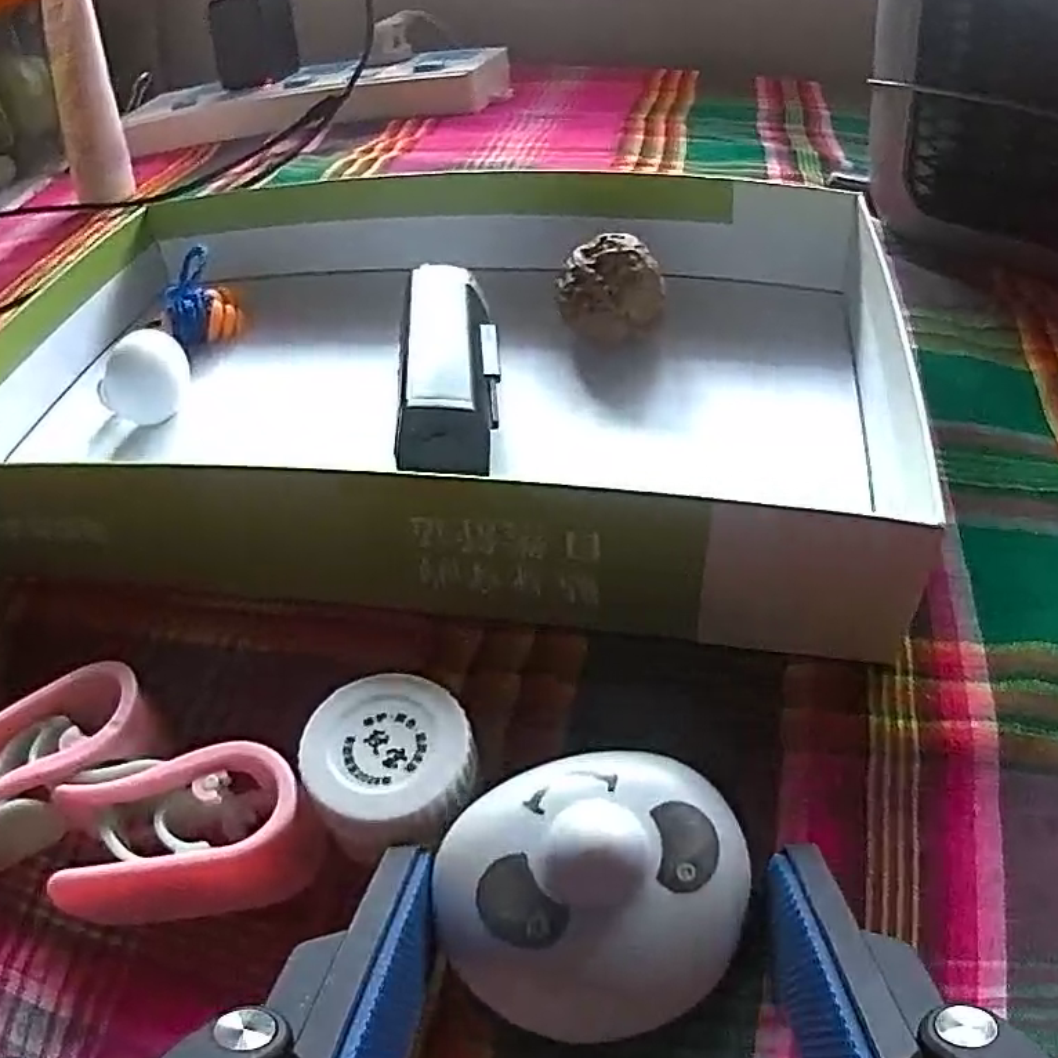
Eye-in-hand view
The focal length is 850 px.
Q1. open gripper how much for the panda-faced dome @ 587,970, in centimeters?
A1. 4.5 cm

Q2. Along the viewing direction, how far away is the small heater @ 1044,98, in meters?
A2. 0.200 m

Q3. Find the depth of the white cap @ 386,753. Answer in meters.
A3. 0.121 m

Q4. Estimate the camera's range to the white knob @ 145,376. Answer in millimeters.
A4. 192 mm

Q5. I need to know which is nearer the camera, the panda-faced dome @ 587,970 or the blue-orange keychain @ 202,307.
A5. the panda-faced dome

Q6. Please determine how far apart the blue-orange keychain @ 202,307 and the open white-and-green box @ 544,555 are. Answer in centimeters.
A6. 16.1 cm

